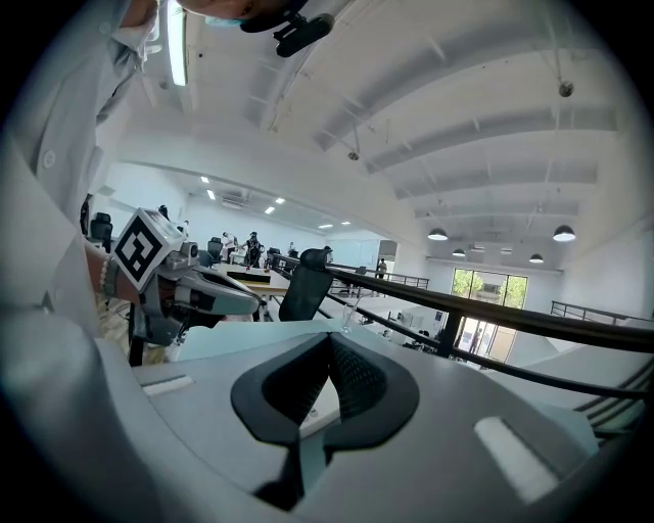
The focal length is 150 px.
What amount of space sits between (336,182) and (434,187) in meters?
2.641

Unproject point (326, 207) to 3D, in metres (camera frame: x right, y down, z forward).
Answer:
(-0.067, -1.091, 3.337)

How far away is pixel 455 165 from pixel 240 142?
14.518 feet

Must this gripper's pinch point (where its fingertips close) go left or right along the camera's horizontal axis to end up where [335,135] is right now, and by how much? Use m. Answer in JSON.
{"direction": "right", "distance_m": 0.129}

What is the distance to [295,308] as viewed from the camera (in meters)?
1.112

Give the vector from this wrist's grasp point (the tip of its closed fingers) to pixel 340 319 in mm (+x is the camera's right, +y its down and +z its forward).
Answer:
(73, 314, 748)

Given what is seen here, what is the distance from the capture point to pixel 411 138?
234.7cm

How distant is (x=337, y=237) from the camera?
5.740 m

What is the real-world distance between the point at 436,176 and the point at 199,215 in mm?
7112

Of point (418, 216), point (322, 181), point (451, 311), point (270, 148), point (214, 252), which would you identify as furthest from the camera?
point (418, 216)

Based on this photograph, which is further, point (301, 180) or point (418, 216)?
point (418, 216)

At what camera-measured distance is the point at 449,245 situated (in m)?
5.095

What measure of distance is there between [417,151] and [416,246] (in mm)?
3659

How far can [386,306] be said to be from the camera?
4370mm

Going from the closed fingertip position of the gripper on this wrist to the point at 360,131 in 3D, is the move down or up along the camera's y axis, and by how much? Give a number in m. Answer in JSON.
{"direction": "up", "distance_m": 2.482}

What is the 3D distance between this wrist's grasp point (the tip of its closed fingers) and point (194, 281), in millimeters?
153

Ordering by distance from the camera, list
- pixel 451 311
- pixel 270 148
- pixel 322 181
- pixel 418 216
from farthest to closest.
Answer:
pixel 418 216
pixel 322 181
pixel 270 148
pixel 451 311

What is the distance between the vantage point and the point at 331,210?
345.7 centimetres

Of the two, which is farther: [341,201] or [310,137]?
[341,201]

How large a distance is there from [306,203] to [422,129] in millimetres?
2689

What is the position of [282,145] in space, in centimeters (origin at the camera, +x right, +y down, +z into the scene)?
(-95.4, -225.9, 264.7)

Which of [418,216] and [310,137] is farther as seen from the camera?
[418,216]

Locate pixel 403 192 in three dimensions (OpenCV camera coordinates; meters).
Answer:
(2.259, -1.966, 4.243)

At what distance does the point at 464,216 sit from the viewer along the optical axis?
3589 mm

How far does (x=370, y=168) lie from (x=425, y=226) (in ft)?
11.565

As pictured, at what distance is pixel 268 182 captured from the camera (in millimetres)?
2620

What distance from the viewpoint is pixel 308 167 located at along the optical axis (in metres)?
3.012
